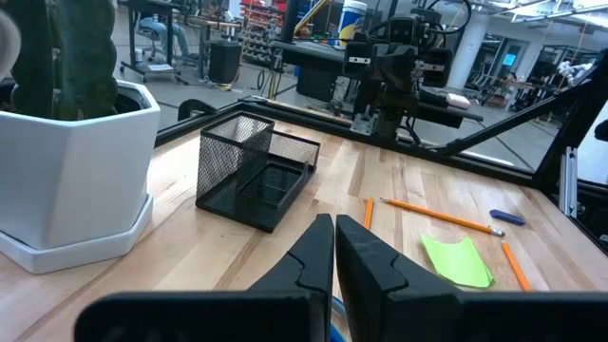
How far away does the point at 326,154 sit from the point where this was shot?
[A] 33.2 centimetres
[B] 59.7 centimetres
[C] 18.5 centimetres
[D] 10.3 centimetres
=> [B]
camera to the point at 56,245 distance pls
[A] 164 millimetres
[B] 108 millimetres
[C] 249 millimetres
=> [C]
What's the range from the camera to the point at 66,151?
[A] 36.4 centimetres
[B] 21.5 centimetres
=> [B]
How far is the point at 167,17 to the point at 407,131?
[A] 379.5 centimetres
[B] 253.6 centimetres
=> [A]
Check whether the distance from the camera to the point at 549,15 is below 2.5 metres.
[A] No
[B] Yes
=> [A]
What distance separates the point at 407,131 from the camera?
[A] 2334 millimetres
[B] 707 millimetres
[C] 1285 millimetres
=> [B]
